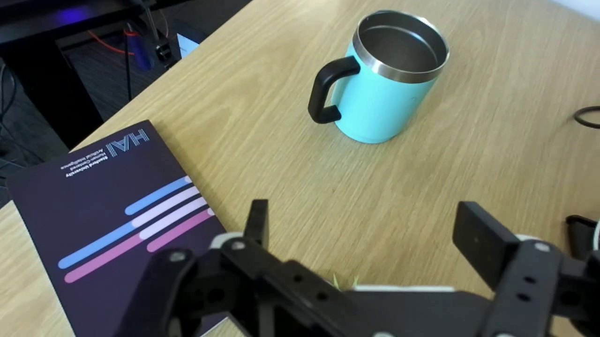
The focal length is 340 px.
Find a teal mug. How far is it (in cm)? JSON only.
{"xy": [390, 67], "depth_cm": 29.3}
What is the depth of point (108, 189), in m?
0.310
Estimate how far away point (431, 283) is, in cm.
31.9
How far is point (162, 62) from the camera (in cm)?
50.3
